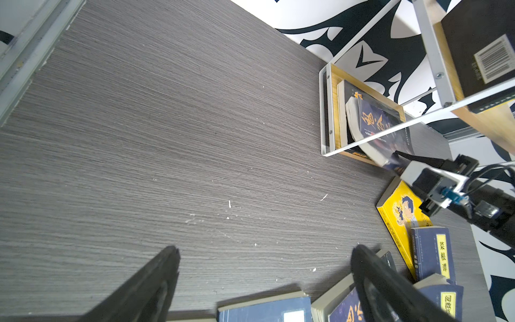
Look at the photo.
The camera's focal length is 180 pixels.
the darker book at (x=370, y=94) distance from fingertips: 44.9 cm.
